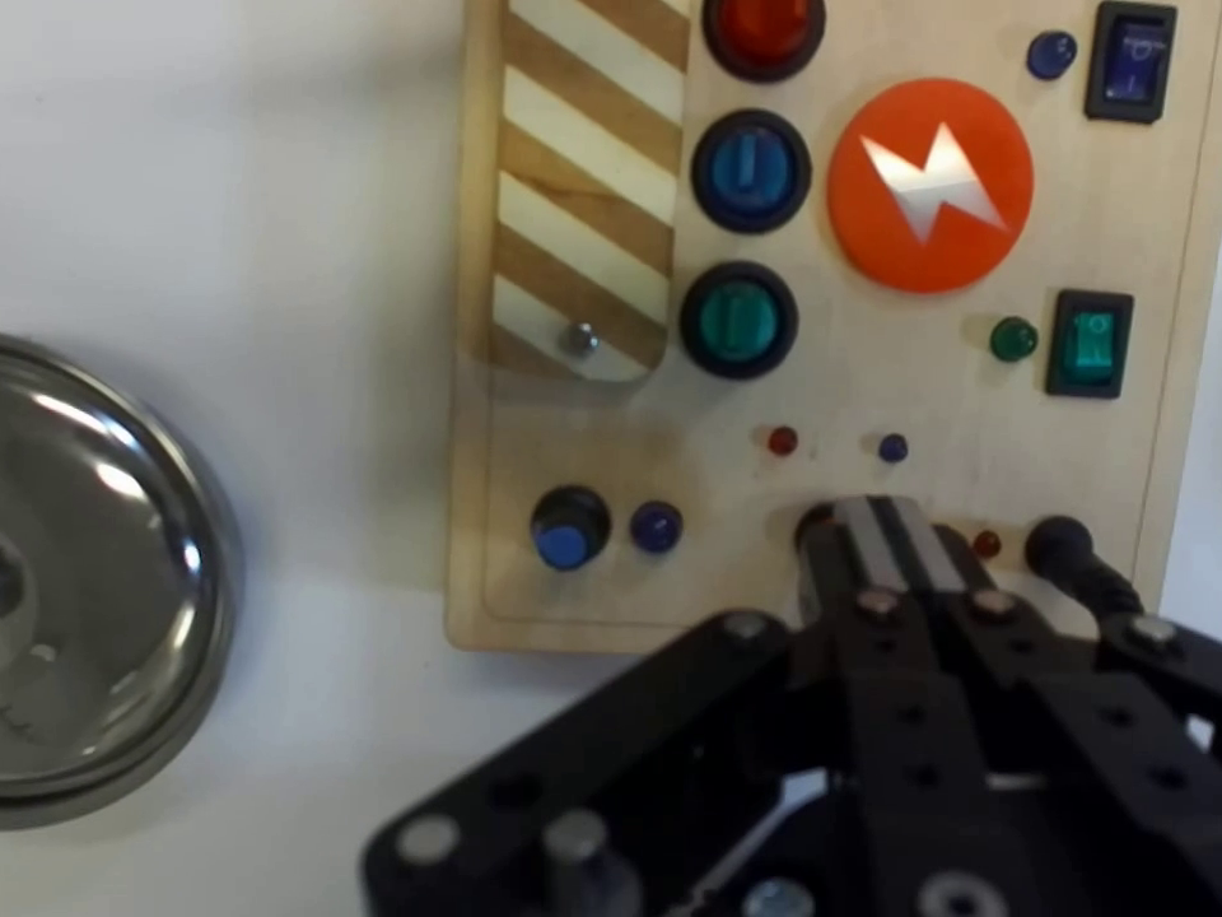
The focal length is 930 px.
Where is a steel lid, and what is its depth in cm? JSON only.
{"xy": [42, 573], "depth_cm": 17.7}
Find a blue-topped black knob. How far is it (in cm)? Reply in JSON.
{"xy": [569, 527], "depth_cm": 17.0}
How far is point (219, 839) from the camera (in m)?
0.22
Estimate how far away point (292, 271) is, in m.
0.20
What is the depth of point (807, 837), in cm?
9.1
